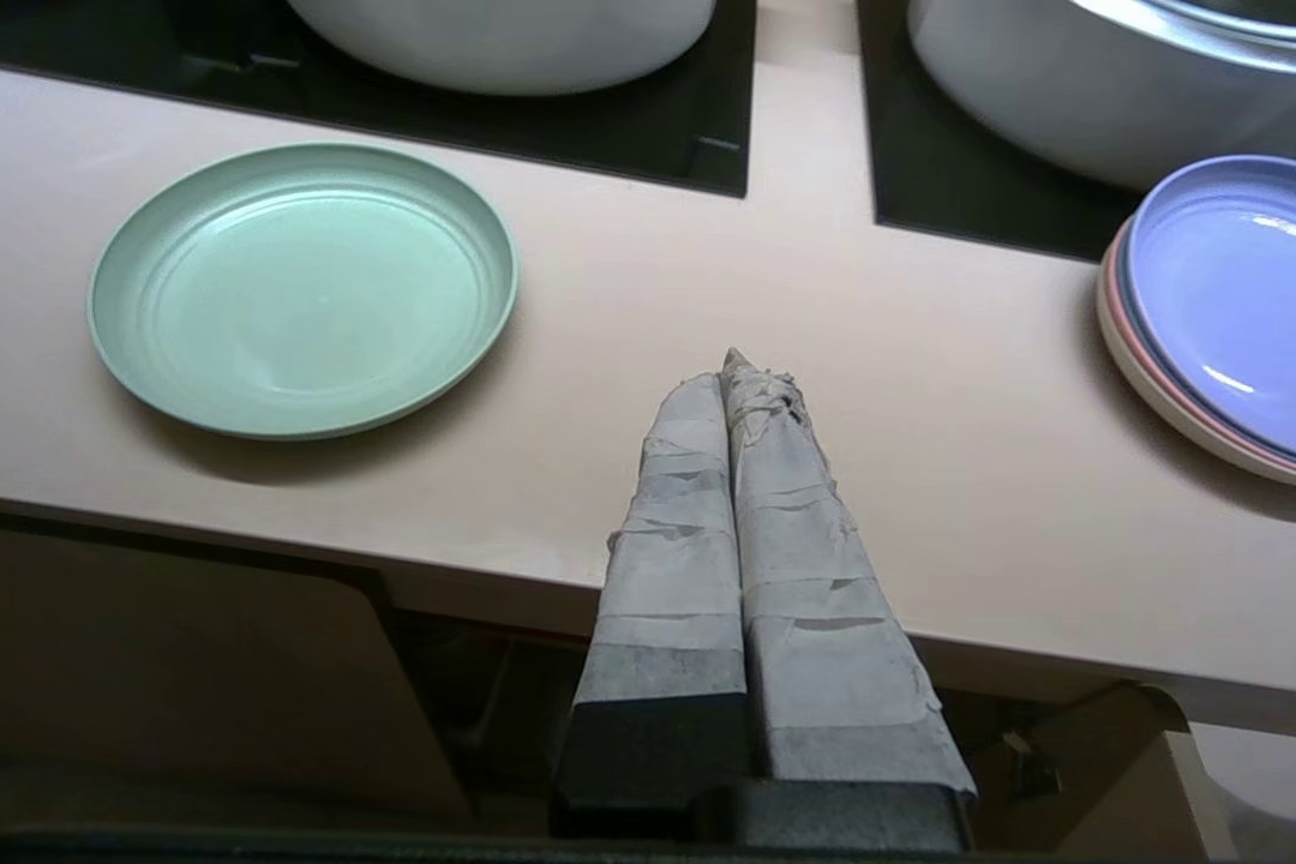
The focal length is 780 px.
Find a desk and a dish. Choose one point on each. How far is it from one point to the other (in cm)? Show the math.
Desk: pixel (851, 397), depth: about 40.2 cm
Dish: pixel (304, 289), depth: about 39.1 cm
Difference in the image plane: about 28.5 cm
Depth difference = 40.2 - 39.1 = 1.1 cm
Total distance = sqrt(difference in the image plane^2 + depth difference^2) = sqrt(28.5^2 + 1.1^2) = 28.5 cm
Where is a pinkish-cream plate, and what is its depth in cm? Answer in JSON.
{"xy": [1139, 371], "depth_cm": 40.1}
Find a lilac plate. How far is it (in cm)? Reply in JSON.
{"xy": [1271, 312], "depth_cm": 42.9}
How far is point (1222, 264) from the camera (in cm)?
44.0
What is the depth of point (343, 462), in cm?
34.7
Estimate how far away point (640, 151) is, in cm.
48.4
